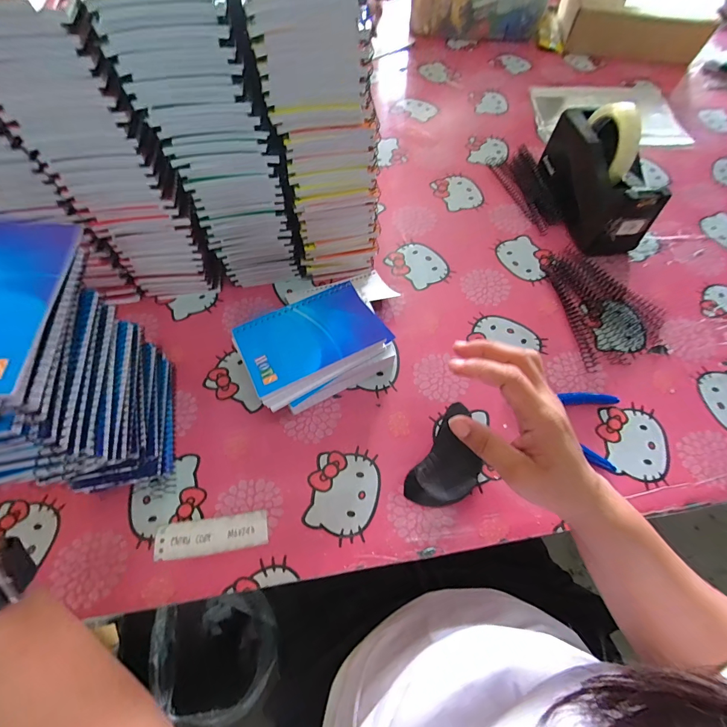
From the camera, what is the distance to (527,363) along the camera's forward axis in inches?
9.82

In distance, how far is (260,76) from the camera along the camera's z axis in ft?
0.928

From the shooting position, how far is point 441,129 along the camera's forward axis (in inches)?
25.04

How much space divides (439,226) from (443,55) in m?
0.530

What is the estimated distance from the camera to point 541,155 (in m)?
0.580

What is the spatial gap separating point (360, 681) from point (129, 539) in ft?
0.848

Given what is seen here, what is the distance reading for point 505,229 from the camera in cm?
52.5

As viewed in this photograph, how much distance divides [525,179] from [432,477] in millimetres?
511

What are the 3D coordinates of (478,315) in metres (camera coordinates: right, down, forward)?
(0.151, -0.063, 0.458)

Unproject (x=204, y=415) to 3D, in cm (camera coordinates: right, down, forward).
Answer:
(-18.0, 5.9, 39.8)

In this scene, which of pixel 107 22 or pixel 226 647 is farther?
pixel 226 647

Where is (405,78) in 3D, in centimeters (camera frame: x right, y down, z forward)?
(8.7, -59.0, 72.6)

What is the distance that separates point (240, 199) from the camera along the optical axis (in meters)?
0.363

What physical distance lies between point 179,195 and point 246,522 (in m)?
0.337

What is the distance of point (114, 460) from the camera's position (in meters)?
0.283

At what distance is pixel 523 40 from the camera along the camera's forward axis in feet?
2.553

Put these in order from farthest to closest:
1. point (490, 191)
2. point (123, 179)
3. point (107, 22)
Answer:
point (490, 191), point (123, 179), point (107, 22)

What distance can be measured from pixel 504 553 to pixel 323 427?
0.269 meters

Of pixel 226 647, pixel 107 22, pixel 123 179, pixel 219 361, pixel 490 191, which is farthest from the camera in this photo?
pixel 226 647

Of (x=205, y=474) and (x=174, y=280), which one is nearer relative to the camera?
(x=205, y=474)

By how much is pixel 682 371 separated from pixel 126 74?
624 millimetres

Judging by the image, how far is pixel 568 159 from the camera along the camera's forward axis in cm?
51.1

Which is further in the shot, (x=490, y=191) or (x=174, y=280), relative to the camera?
(x=490, y=191)
